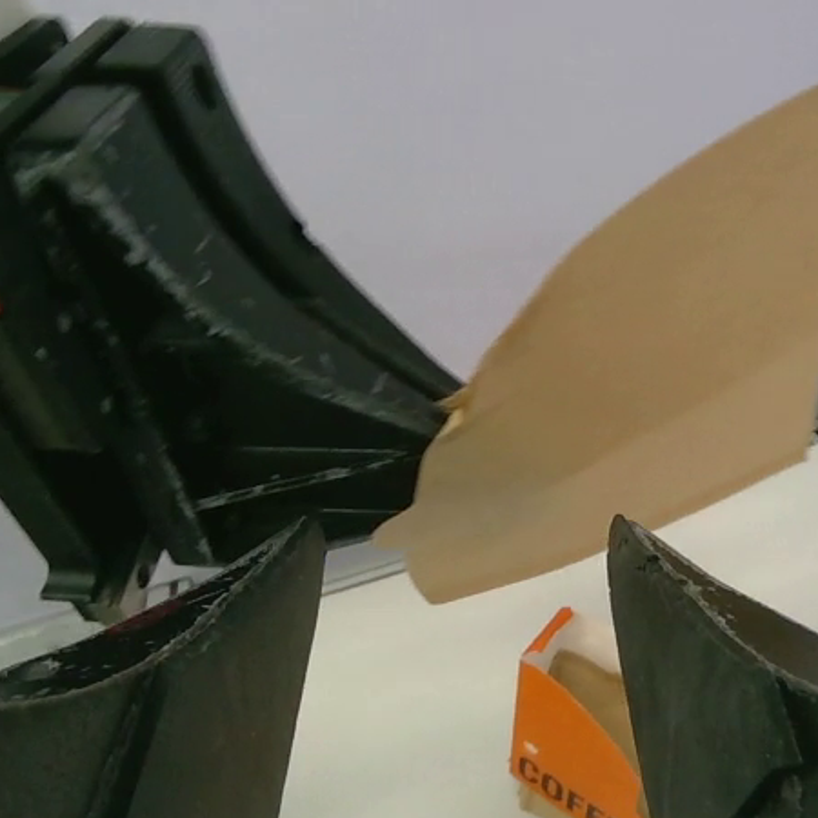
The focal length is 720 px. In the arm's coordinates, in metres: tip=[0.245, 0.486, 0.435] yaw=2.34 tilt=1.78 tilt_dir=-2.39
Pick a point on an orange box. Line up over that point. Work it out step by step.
Orange box: pixel (575, 769)
Spot straight below the gripper: below the image
Gap right in the image ≈ 0.037 m
Gap up in the image ≈ 0.126 m
Image right, in the arm's axes = (cos(yaw), sin(yaw)) = (cos(2.34), sin(2.34)) = (-0.696, 0.718)
Image up, in the arm's axes = (-sin(yaw), cos(yaw)) = (-0.718, -0.696)
Move = gap right * image right + gap up * image up = 0.037 * (-0.696, 0.718) + 0.126 * (-0.718, -0.696) = (-0.116, -0.061) m
Target = tip + move = (0.245, 0.486) + (-0.116, -0.061) = (0.129, 0.425) m
Length of the move = sqrt((-0.116)^2 + (-0.061)^2) = 0.131 m
Lined up before the move (within 0.02 m)? 0.131 >= 0.02, so no
